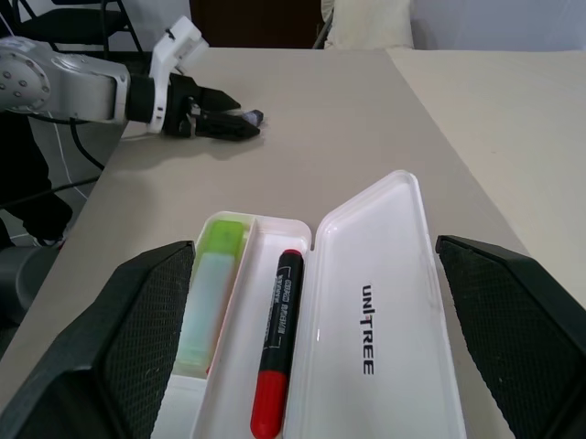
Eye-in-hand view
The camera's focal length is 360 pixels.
### Distance of the surface at <348, 275> relative to the surface at <288, 403>?
Around 81 millimeters.

### how far behind the surface at <255, 295>, depth-wise, is the surface at <117, 155>?
I'd say 124 millimeters.

### For the log: distance between the surface at <117, 155> and the surface at <255, 295>?
Looks like 237 millimeters.

